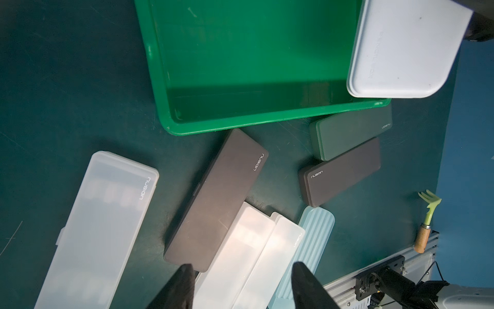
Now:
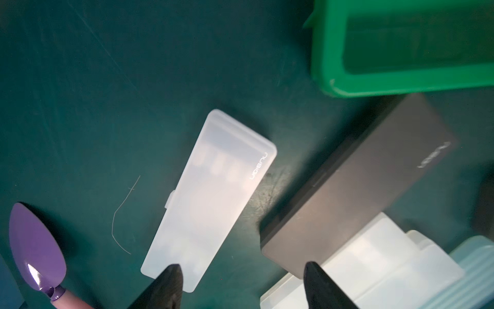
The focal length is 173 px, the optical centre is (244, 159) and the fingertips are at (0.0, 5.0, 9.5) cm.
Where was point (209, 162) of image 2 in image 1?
[101, 193]
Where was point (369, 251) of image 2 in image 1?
[246, 233]
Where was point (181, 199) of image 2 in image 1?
[74, 232]
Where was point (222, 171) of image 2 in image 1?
[114, 199]
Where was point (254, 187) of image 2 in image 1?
[146, 205]
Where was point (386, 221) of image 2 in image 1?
[249, 208]
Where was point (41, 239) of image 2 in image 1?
out of view
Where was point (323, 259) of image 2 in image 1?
[216, 248]
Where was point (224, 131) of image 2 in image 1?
[110, 166]
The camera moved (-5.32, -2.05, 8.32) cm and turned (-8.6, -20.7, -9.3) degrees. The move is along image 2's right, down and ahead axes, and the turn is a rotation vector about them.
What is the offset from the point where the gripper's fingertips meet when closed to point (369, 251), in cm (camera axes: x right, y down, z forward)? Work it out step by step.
In image 1: (246, 233)
Lens distortion: small
Corrected for the turn = (246, 233) rotated by (8.6, 20.7, 9.3) degrees = (299, 212)
Disparity in x = 299 - 369 = -70 px
Pixels from centre = 299 - 244 = 55 px
Depth = (focal length · move right - pixels from centre · move ahead) / disparity = (173 · (-5.32) - 55 · 8.32) / (-70) = (-920.36 - 457.6) / (-70) = -1377.96 / (-70) = 19.7 cm
Right of the camera ≈ 14.2 cm
Down from the camera ≈ 9.8 cm
Offset = (right, down, depth) - fingertips = (14.2, 9.8, 19.7) - (0.0, 5.0, 9.5) = (14.2, 4.8, 10.2) cm
If I closed now, would that point be between the fingertips? no
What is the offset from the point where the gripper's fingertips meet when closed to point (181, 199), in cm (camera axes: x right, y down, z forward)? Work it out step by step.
In image 1: (74, 232)
Lens distortion: small, but non-square pixels can throw off triangulation
Depth ≈ 17.7 cm
Right of the camera ≈ -6.5 cm
Down from the camera ≈ 3.8 cm
Offset = (right, down, depth) - fingertips = (-6.5, 3.8, 17.7) - (0.0, 5.0, 9.5) = (-6.5, -1.2, 8.2) cm
If I closed now, would that point be between the fingertips? no
